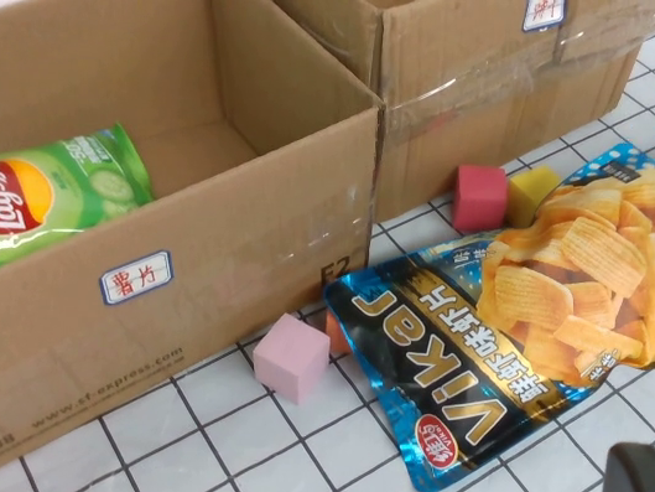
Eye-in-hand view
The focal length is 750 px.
**Question:** Planning a pinch grasp on the pink block at pixel (291, 358): how wide is it?
A) 7.3 cm
B) 4.7 cm
**Answer:** B

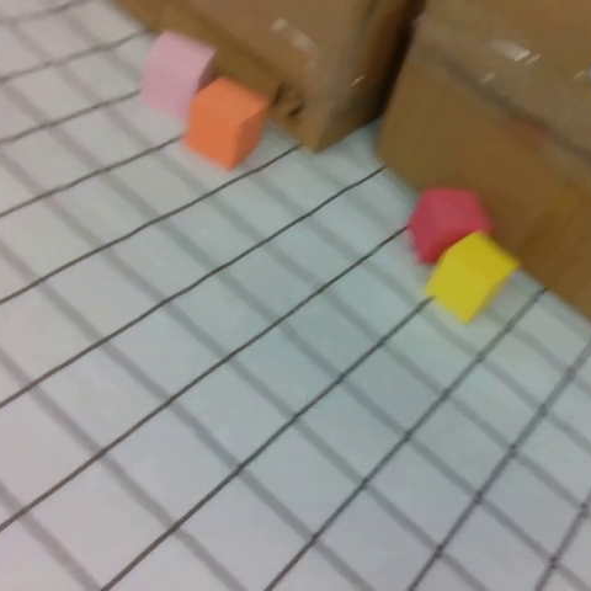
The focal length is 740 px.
**Question:** Planning a pinch grasp on the yellow cube: how wide is it?
A) 4.9 cm
B) 9.3 cm
**Answer:** A

